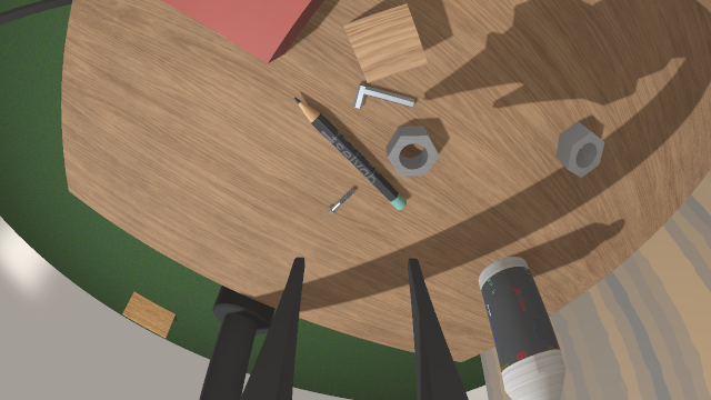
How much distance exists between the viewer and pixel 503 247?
0.270 m

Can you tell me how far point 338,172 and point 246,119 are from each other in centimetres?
8.4

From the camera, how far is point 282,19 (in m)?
0.121

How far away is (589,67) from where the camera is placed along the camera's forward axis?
149 millimetres

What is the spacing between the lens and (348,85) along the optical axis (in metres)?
0.179

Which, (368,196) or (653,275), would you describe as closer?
(368,196)

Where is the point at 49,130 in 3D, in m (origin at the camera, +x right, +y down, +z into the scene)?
(-2.256, -0.512, 1.135)

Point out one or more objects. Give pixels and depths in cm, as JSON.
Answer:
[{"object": "hex key", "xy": [380, 95], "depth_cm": 17.7}, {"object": "bottle", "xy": [522, 331], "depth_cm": 21.1}, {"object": "block", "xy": [386, 42], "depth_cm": 13.0}, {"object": "nut", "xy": [414, 162], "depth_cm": 20.4}, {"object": "bolt", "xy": [340, 201], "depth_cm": 23.4}, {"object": "pencil", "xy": [352, 155], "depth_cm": 20.1}]

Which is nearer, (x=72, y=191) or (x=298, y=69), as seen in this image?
(x=298, y=69)

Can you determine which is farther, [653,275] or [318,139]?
[653,275]

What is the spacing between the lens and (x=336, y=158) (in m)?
0.214

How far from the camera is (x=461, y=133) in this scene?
0.645 ft

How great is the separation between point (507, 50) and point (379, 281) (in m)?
0.260

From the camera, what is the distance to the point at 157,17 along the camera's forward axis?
141mm

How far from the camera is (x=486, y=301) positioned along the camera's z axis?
0.900 ft

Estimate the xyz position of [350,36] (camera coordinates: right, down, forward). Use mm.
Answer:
(-3, -85, 129)

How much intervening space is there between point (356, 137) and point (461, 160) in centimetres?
8.5

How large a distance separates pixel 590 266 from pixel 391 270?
0.296 meters
